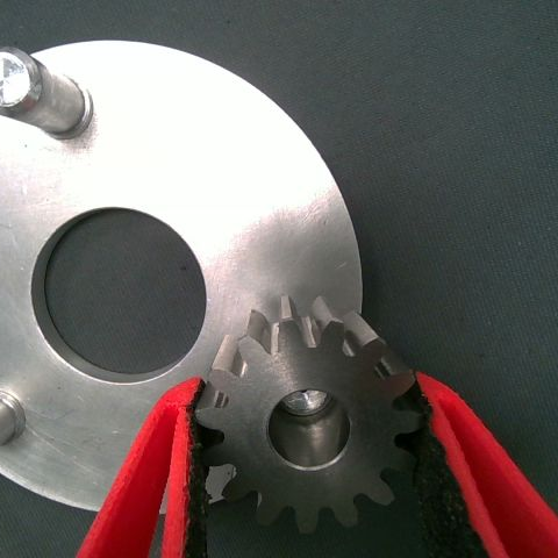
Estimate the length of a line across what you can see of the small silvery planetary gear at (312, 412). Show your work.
Actual size ≈ 4.4 cm
Edges: (263, 522), (357, 314)
Size in the image = sqrt((357 - 263)^2 + (522 - 314)^2) = 228 px
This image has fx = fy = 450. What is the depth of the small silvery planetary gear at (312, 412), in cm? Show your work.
Depth = focal length * actual size / size in the image = 450 * 4.4 / 228 = 8.7 cm
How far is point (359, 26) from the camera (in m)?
0.12
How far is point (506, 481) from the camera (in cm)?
6.6
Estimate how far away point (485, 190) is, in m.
0.12
